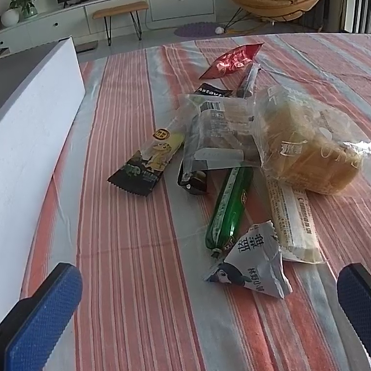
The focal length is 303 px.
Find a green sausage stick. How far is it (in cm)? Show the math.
Position in the image: (228, 207)
Opposite edges: (214, 207), (242, 214)
Span in pixels = √((242 − 214)² + (214 − 207)²) = 29 px
Physical span ≈ 2.4 cm
Distance from the camera = focal length × physical span ÷ span in pixels = 303 × 2.4 ÷ 29 = 25.1 cm
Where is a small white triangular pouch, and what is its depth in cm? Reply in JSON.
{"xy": [251, 267], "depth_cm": 19.2}
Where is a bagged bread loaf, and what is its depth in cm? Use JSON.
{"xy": [309, 147], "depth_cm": 22.6}
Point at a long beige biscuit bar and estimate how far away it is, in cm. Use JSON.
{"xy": [292, 221], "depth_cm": 22.4}
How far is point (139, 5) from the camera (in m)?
2.292
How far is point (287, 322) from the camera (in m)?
0.185
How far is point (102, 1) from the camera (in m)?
2.297
